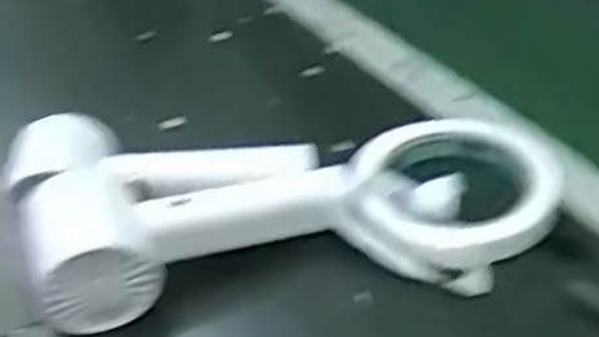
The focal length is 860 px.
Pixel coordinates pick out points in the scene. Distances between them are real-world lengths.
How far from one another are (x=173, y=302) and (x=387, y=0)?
628mm

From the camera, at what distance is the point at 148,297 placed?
393 millimetres

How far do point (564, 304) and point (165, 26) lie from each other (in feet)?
1.704

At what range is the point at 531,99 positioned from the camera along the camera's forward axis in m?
0.801

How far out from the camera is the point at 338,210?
43.1cm

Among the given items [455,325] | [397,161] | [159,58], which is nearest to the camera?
[455,325]

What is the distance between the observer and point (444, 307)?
0.404m

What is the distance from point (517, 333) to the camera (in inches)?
15.32

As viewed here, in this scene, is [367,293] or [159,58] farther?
[159,58]

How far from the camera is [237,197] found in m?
0.423

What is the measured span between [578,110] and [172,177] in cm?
49.6

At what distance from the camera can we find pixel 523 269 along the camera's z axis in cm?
41.7

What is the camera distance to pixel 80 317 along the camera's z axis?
1.273ft

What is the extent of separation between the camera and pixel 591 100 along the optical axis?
80.2 centimetres

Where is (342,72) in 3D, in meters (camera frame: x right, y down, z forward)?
(0.030, -0.066, 0.590)

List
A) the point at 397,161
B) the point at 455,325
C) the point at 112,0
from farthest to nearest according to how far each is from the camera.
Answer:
1. the point at 112,0
2. the point at 397,161
3. the point at 455,325

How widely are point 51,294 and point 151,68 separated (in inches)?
20.22

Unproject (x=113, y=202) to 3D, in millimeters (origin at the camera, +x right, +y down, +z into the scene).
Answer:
(-95, 17, 436)

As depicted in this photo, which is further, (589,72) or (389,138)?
(589,72)

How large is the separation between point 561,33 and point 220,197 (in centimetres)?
46.9

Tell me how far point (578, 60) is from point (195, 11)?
359mm

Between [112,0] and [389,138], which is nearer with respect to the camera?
[389,138]

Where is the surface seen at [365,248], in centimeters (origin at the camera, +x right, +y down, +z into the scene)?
(3.2, 4.0, 42.8)
